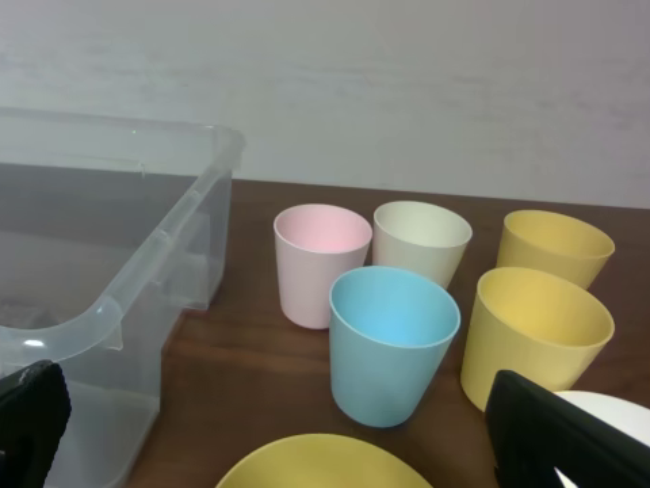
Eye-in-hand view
> How far is the blue cup at (x=397, y=317) in front of your fingers, counting only the gripper's forward direction?
18.6 centimeters
> How far forward until the jaws are level with the container at (x=35, y=221)?
33.0 centimeters
> I want to know the distance between the gripper fingertips and the yellow cup at (x=565, y=332).
27.8 centimeters
> How far do I shift left or right to line up with the container at (x=35, y=221)?
left 23.6 centimeters
> Can you see if the blue cup at (x=397, y=317) is left of the fingertips?
no
